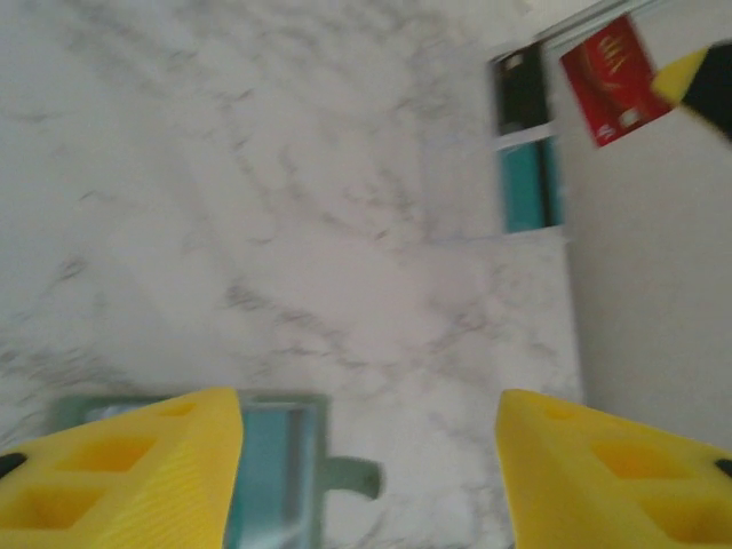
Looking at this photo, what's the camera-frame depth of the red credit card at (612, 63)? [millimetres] 330 mm
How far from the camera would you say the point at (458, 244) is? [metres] 0.457 m
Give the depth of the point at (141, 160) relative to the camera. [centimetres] 23.7 cm
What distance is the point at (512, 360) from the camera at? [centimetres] 51.1 cm
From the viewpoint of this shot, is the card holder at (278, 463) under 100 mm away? no
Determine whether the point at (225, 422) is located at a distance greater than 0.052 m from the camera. yes
